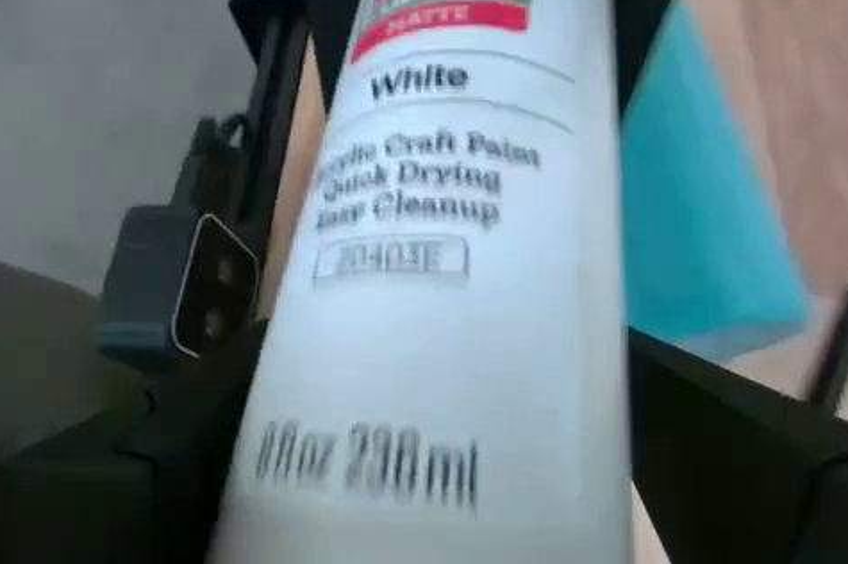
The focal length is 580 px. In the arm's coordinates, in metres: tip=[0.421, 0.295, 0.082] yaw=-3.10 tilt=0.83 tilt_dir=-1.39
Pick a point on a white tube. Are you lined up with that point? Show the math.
White tube: at (431, 450)
Where the gripper would land if lowered vertically: (445, 344)
Offset right in the picture ≈ 0.000 m
Offset up in the picture ≈ -0.025 m
Picture right, in the arm's axes = (cos(yaw), sin(yaw)) = (cos(-3.10), sin(-3.10)) = (-0.999, -0.042)
Picture up, in the arm's axes = (-sin(yaw), cos(yaw)) = (0.042, -0.999)
Move = offset right × picture right + offset up × picture up = 0.000 × (-0.999, -0.042) + (-0.025) × (0.042, -0.999) = (-0.001, 0.025) m
New position = tip + move = (0.421, 0.295) + (-0.001, 0.025) = (0.420, 0.320) m
Length of the move = √((-0.001)² + 0.025²) = 0.025 m
Lined up (within 0.02 m)? 0.025 ≥ 0.02, so no
